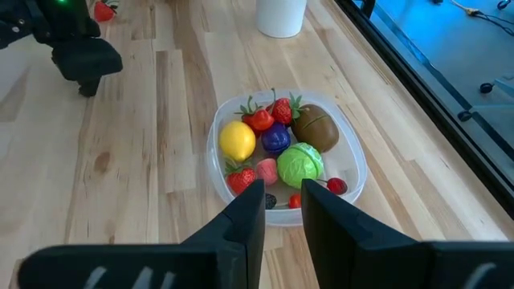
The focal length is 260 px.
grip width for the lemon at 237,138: 47 mm
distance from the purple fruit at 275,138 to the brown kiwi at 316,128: 49 mm
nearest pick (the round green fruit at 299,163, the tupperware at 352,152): The round green fruit
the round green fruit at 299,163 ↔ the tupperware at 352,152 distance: 107 mm
